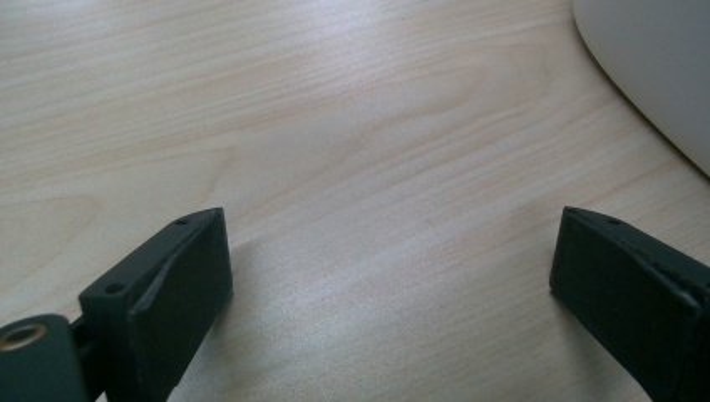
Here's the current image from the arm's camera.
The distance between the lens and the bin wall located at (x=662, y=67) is 5.0 inches.
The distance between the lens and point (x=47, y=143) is 5.1 inches.
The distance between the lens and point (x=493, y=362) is 3.9 inches.
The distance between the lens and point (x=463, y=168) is 5.0 inches.
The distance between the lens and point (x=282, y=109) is 5.4 inches.
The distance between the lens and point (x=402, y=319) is 4.1 inches.
